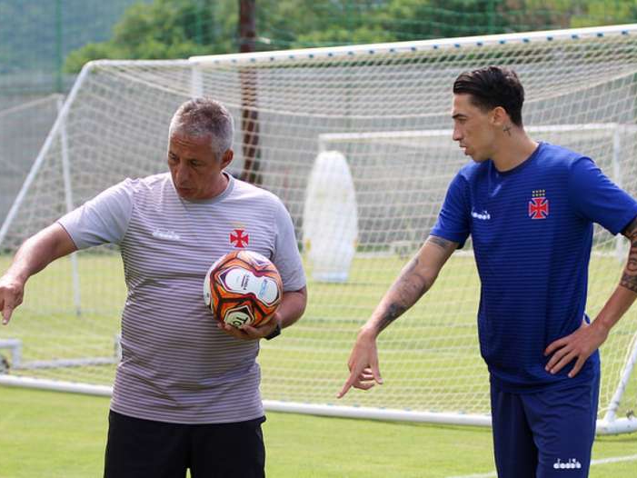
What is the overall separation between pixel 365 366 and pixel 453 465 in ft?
19.5

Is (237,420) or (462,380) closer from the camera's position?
(237,420)

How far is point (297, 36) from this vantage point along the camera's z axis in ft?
139

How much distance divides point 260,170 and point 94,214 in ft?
55.6

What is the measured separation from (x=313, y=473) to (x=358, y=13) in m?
26.7

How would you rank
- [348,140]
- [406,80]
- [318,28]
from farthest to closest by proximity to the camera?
[318,28] > [348,140] > [406,80]

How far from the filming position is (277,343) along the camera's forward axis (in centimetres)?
2453

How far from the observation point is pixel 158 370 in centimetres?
839

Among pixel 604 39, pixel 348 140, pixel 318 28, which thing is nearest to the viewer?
pixel 604 39

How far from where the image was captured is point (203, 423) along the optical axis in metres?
8.31

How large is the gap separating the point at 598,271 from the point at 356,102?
2.99 m

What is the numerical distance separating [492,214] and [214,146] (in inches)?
41.9

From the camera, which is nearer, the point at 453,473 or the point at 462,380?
the point at 453,473

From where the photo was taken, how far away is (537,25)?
3645 centimetres

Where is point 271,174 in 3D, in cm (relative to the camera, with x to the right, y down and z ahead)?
(-49, -67, 2511)

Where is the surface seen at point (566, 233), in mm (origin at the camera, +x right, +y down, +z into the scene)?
(854, -20, 8410)

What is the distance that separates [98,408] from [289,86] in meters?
5.96

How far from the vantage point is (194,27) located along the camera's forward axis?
5064 cm

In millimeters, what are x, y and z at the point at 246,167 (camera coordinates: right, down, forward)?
(-738, -733, 25129)

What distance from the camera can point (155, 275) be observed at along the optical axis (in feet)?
27.5

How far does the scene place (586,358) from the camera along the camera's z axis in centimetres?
830

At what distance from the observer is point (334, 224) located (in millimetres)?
32124

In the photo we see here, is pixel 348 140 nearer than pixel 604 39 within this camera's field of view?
No
